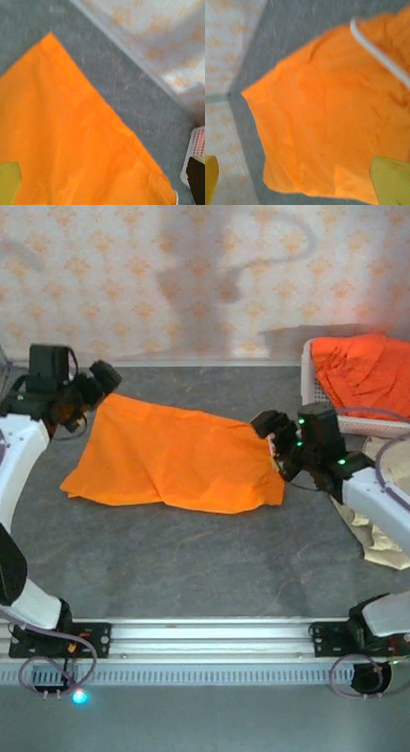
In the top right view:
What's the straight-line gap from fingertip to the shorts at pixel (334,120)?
about 15.9 cm
